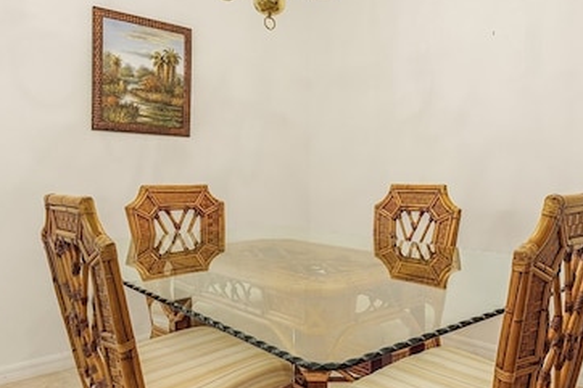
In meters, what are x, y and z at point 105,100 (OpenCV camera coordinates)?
(-1.08, -0.55, 3.04)

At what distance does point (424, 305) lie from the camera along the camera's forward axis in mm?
1416

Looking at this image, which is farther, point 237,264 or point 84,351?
point 237,264

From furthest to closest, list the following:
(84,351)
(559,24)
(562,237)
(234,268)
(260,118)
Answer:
(260,118) > (559,24) > (234,268) > (84,351) > (562,237)

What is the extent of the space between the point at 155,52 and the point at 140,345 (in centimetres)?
209

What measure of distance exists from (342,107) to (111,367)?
9.13 ft

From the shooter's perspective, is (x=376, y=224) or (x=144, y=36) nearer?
(x=376, y=224)

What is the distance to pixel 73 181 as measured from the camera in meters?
2.97

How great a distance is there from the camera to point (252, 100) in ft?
12.1

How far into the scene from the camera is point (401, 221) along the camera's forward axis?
2.42 m

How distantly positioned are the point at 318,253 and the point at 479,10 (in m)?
1.77

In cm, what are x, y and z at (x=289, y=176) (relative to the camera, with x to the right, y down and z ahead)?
(-1, -14, 390)

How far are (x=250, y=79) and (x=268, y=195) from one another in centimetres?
87

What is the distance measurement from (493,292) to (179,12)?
2.71 meters

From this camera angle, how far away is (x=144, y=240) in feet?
7.86

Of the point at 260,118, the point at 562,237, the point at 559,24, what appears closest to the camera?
the point at 562,237

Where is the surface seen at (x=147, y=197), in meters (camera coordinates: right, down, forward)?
(-0.67, 0.01, 2.44)

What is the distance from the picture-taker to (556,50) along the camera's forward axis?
8.14ft

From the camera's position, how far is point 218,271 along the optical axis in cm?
192

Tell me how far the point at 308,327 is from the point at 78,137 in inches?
88.0

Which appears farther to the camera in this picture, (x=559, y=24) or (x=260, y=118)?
(x=260, y=118)

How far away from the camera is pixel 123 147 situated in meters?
3.14

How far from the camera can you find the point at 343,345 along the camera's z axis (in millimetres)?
1130
